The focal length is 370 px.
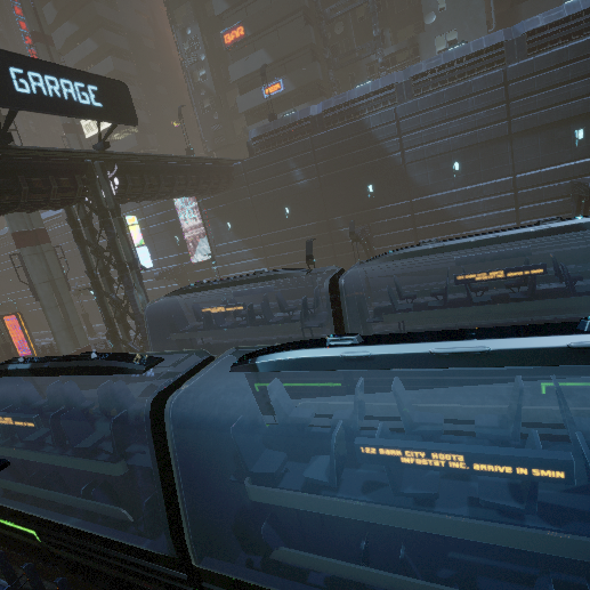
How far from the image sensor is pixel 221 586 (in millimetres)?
5522

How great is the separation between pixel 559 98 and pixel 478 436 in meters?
23.8

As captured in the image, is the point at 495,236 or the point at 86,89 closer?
the point at 495,236

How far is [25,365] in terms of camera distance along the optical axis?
8.04 meters

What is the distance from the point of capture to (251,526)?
684 centimetres

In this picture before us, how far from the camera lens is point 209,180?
27.0 metres

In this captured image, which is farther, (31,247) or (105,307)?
(31,247)

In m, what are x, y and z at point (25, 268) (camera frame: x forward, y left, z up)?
(23.83, 18.32, 1.75)

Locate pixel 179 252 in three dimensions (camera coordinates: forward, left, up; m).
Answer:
(35.00, 11.25, 4.04)

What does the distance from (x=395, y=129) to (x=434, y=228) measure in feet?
23.0

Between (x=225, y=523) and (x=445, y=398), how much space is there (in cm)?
687

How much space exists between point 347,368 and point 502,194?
77.1 ft

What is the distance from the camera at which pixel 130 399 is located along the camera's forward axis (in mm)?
8409

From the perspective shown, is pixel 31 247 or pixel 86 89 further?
pixel 31 247

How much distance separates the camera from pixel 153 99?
1990 inches

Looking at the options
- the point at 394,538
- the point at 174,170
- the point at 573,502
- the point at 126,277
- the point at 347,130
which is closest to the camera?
the point at 573,502

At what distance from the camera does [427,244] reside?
34.3ft

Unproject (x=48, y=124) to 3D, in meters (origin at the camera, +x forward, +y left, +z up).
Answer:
(63.90, 44.25, 30.37)

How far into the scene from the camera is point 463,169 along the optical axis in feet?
79.0

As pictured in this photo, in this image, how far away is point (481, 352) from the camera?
4080mm

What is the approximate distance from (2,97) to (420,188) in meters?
22.7

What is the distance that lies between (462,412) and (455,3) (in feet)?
126

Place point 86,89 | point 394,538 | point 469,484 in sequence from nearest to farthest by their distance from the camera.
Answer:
point 469,484 < point 394,538 < point 86,89
